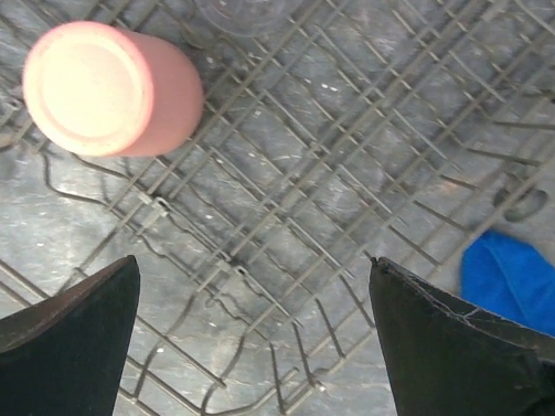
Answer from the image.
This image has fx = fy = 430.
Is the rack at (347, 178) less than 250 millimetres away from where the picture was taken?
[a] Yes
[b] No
[b] No

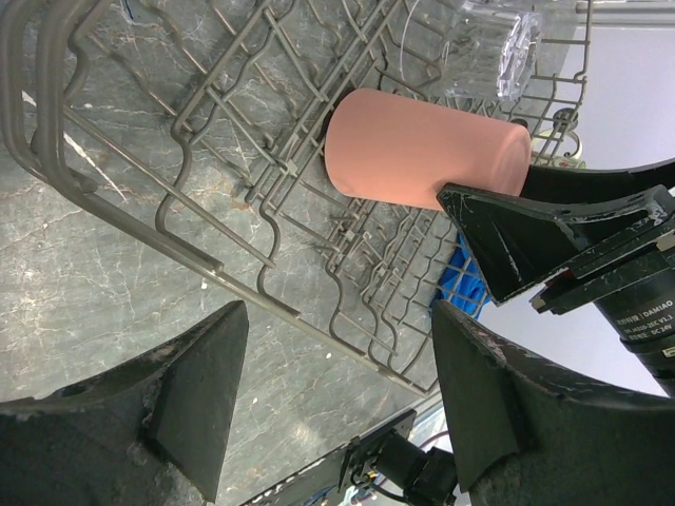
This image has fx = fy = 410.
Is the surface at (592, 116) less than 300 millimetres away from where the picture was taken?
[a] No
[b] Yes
[a] No

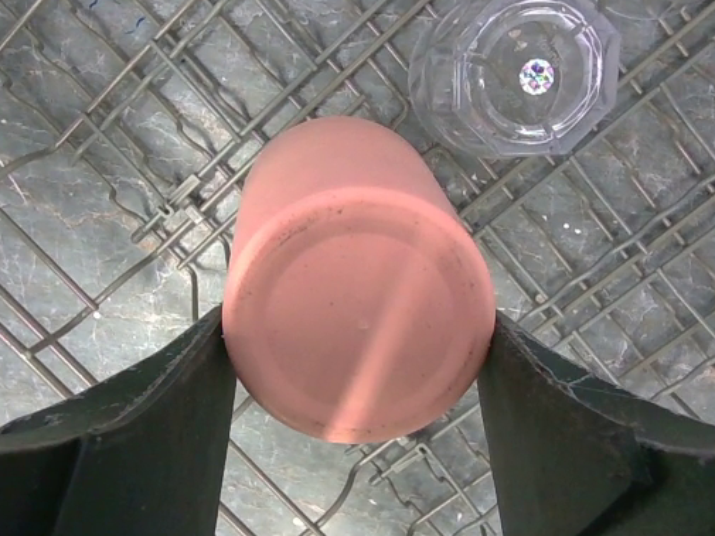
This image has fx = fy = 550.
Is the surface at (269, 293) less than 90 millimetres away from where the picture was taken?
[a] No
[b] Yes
[a] No

